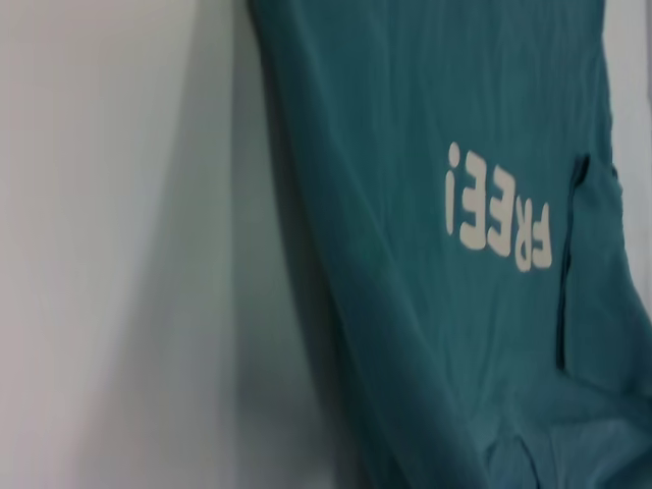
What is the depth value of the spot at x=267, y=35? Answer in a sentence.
Seen from the camera, the spot at x=267, y=35 lies at a depth of 221mm.
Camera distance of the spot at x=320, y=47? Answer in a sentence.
The camera is separated from the spot at x=320, y=47 by 239mm.
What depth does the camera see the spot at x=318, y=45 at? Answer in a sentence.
From where the picture was taken, the spot at x=318, y=45 is about 238mm away.
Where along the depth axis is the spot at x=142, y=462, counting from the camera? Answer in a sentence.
The photo places the spot at x=142, y=462 at a depth of 170mm.
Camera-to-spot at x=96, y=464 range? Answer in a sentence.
The camera is separated from the spot at x=96, y=464 by 159mm.
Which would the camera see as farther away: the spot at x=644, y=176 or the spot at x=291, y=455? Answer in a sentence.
Comparing the spot at x=644, y=176 with the spot at x=291, y=455, the object at greater depth is the spot at x=644, y=176.
